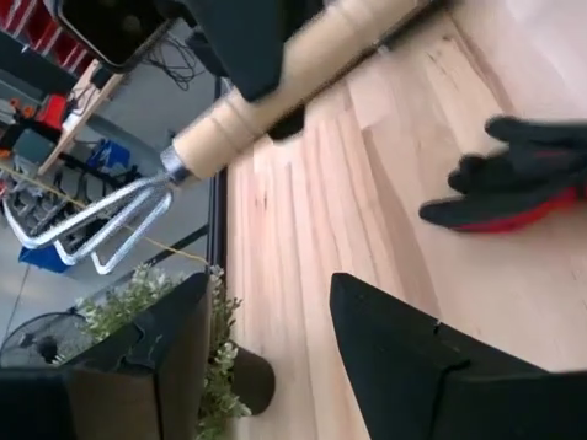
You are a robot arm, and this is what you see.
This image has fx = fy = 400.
Operator: How should the jaws travel relative to themselves to get to the glove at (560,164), in m? Roughly is fine.
Robot: 0.22 right, 0.00 up, 0.18 forward
